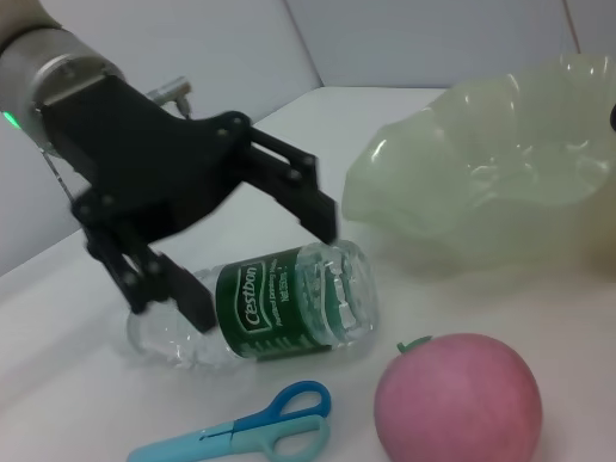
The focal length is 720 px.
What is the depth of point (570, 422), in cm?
31.2
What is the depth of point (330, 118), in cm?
82.8
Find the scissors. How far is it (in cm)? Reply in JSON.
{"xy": [256, 432], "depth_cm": 38.1}
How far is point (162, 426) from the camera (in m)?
0.43
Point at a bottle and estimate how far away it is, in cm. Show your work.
Location: (296, 301)
Edge pixels: (242, 262), (259, 357)
Apparent size = √((259 - 242)² + (357 - 262)²) = 97 px
Actual size ≈ 5.7 cm
Depth = focal length · actual size / apparent size = 720 · 5.7 / 97 = 42.3 cm
